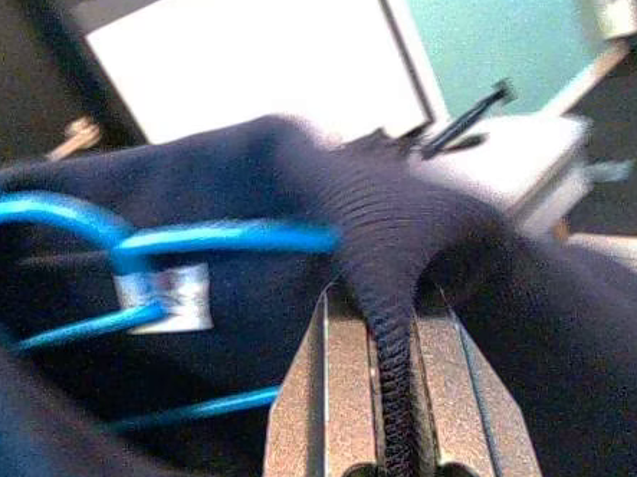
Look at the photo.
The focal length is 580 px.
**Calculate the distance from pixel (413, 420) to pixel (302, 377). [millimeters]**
approx. 15 millimeters

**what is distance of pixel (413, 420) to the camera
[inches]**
approx. 3 inches

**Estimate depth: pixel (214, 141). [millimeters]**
approx. 128 millimeters

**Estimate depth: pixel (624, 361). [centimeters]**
approx. 11 centimeters

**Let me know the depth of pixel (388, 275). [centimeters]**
approx. 8 centimeters

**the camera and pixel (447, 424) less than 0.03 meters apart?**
no

